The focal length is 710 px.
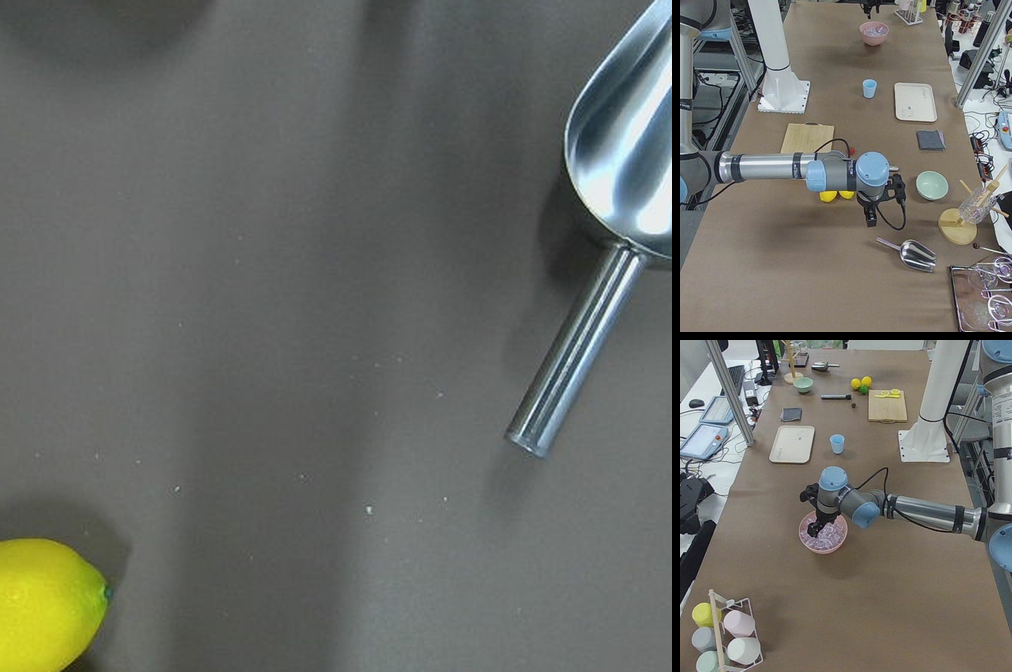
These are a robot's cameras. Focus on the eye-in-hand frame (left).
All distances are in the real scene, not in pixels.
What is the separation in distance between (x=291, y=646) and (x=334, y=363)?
0.141 metres

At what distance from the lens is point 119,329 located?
0.362m

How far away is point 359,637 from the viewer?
34.7 cm

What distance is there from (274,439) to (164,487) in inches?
2.45

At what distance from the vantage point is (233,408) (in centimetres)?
35.6

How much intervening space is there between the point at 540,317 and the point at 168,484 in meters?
0.202

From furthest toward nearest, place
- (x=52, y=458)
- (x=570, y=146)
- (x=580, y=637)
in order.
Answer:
(x=52, y=458), (x=580, y=637), (x=570, y=146)

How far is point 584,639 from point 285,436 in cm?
16.8

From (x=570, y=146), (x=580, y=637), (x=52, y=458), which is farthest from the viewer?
(x=52, y=458)

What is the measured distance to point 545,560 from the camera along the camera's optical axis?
0.340m

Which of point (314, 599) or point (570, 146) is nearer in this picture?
point (570, 146)

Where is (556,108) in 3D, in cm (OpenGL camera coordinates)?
(10.6, 11.0, -34.4)

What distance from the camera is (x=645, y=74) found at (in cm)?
31.7

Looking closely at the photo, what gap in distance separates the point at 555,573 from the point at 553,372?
109 mm

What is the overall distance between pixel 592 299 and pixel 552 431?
56 millimetres

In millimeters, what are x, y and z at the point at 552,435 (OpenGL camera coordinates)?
(86, -40, -289)

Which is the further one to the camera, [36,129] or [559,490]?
[36,129]

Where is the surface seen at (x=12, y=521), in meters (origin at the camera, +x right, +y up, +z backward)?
(-0.169, -0.097, -0.366)

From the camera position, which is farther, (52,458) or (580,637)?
(52,458)

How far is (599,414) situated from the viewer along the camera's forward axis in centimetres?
33.9

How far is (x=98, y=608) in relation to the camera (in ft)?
1.072

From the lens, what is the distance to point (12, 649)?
0.305 meters

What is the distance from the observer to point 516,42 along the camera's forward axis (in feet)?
1.137
